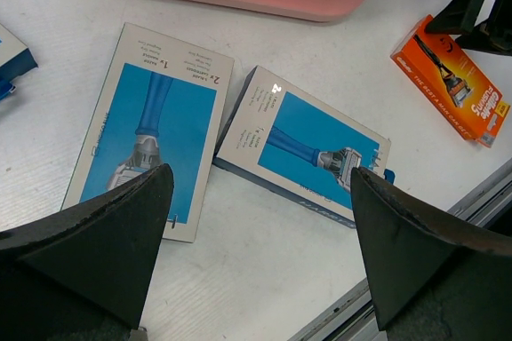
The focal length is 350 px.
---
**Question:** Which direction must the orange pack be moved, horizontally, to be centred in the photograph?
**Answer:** left

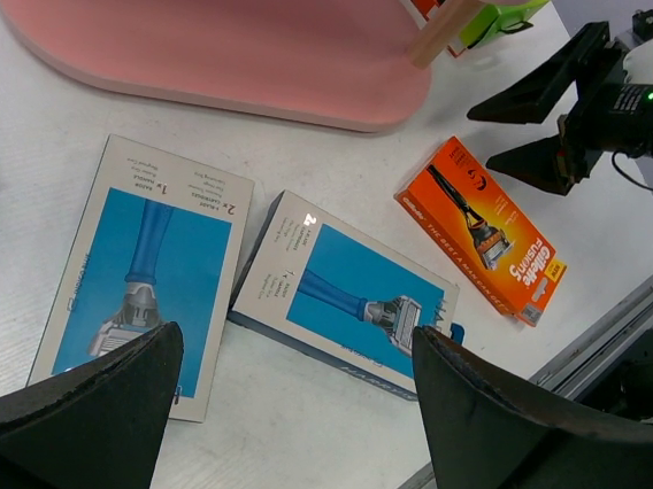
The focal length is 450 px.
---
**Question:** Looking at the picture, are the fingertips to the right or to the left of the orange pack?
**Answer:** left

